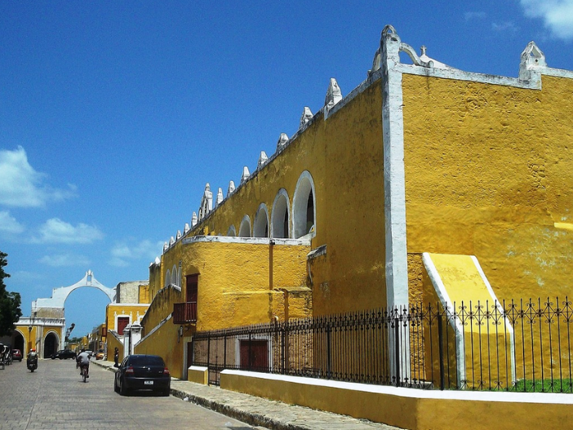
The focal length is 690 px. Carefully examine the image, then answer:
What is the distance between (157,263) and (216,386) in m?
27.3

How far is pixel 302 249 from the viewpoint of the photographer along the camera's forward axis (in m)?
22.0

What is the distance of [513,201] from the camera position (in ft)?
49.7

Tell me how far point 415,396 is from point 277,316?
1210cm

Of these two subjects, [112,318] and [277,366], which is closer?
[277,366]

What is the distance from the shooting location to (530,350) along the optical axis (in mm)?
13886

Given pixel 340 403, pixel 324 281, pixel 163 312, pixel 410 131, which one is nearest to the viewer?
pixel 340 403

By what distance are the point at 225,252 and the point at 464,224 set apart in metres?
9.78

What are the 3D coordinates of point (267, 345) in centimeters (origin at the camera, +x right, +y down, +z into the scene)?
(-53, 358, 1888)

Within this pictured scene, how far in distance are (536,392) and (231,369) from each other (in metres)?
11.3

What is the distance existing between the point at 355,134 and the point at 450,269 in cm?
455

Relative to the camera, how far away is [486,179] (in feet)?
49.6

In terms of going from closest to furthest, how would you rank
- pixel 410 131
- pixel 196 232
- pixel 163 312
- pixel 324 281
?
pixel 410 131 → pixel 324 281 → pixel 163 312 → pixel 196 232

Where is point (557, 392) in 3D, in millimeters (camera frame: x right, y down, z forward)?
(3932, 2574, 9928)

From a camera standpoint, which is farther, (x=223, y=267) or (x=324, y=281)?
(x=223, y=267)

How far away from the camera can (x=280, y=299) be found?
21.3 m

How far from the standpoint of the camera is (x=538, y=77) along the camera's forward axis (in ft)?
52.2

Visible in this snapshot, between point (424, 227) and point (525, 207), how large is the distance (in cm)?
250

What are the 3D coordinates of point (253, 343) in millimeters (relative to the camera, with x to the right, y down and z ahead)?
(-933, 3641, 19445)

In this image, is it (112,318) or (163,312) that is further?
(112,318)

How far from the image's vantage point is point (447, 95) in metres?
15.2

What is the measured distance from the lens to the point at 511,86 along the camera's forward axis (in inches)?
617

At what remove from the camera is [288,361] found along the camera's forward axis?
15.0 m
